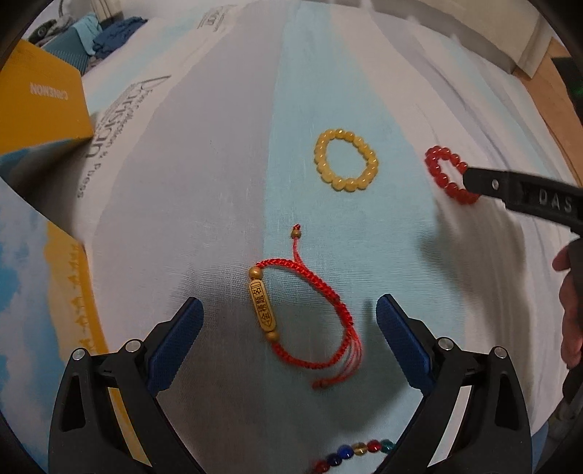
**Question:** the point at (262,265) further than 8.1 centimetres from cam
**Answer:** Yes.

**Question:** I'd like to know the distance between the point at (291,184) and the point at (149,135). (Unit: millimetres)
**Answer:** 168

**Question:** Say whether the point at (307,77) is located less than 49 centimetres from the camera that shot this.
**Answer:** Yes.

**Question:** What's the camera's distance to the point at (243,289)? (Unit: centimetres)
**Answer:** 12.9

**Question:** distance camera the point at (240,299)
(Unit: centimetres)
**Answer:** 12.7

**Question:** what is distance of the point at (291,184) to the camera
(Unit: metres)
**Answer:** 0.163

